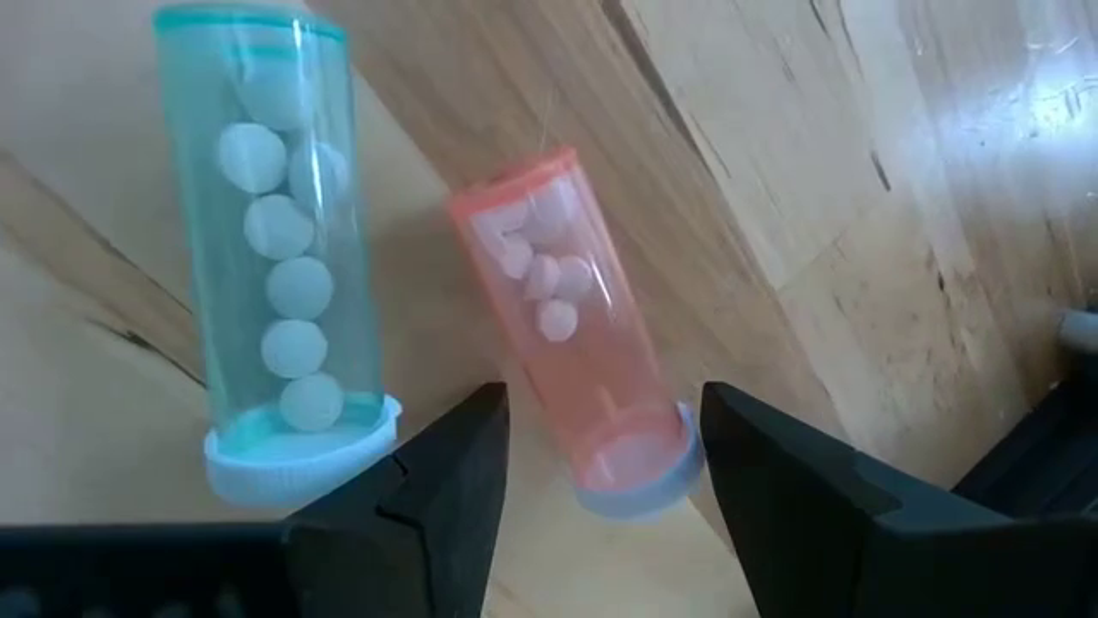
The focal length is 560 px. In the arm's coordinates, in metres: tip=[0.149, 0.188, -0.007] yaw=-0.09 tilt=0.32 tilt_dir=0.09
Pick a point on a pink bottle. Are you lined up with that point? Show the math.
Pink bottle: pixel (575, 335)
Spot straight below the gripper: (614, 405)
Error right in the picture ≈ -0.010 m
Error up in the picture ≈ 0.017 m
Picture right, in the arm's axes = (cos(yaw), sin(yaw)) = (cos(-0.09), sin(-0.09)) = (0.996, -0.090)
Picture up, in the arm's axes = (-sin(yaw), cos(yaw)) = (0.090, 0.996)
Move = error right × picture right + error up × picture up = -0.010 × (0.996, -0.090) + 0.017 × (0.090, 0.996) = (-0.008, 0.018) m
New position = tip + move = (0.149, 0.188) + (-0.008, 0.018) = (0.141, 0.206) m
Length of the move = √((-0.008)² + 0.018²) = 0.01970 m
Lined up (within 0.02 m)? 0.01970 < 0.02, so yes
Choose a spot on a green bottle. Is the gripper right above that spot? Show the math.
Green bottle: pixel (275, 294)
Spot straight below the gripper: (614, 405)
Error right in the picture ≈ -0.058 m
Error up in the picture ≈ 0.028 m
Picture right, in the arm's axes = (cos(yaw), sin(yaw)) = (cos(-0.09), sin(-0.09)) = (0.996, -0.090)
Picture up, in the arm's axes = (-sin(yaw), cos(yaw)) = (0.090, 0.996)
Move = error right × picture right + error up × picture up = -0.058 × (0.996, -0.090) + 0.028 × (0.090, 0.996) = (-0.055, 0.033) m
New position = tip + move = (0.149, 0.188) + (-0.055, 0.033) = (0.094, 0.221) m
Length of the move = √((-0.055)² + 0.033²) = 0.064 m
Lined up (within 0.02 m)? 0.064 ≥ 0.02, so no
